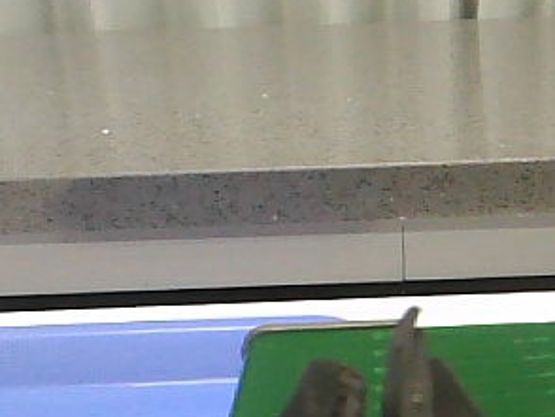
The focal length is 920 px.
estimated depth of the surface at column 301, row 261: 64.4 cm
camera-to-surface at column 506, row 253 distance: 62.2 cm
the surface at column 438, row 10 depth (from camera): 114.6 cm
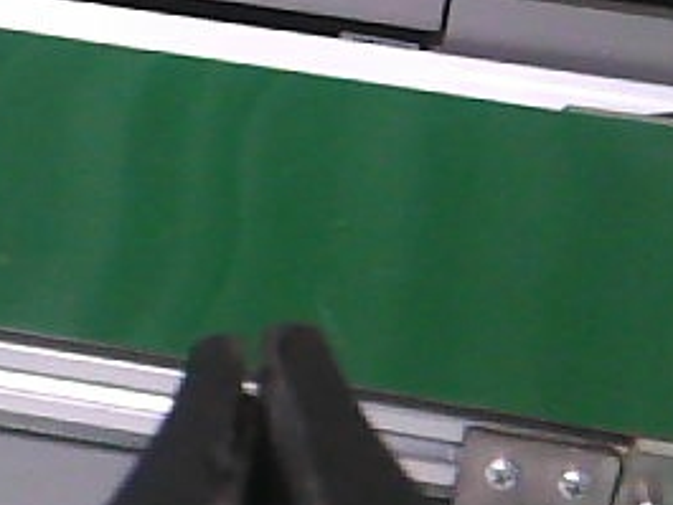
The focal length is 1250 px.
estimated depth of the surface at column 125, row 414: 29.1 cm
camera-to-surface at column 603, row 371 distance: 30.3 cm
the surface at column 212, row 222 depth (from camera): 33.1 cm
